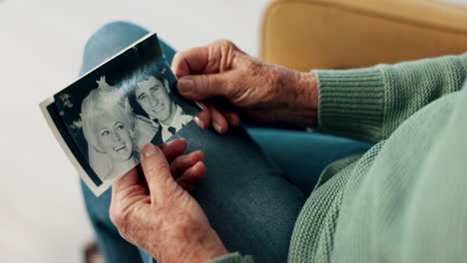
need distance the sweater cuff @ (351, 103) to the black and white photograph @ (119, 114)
Straight line: 25.1 centimetres.

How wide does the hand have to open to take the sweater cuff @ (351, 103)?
The sweater cuff @ (351, 103): about 8.3 centimetres.

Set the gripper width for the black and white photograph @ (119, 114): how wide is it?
Maybe 13.3 centimetres.

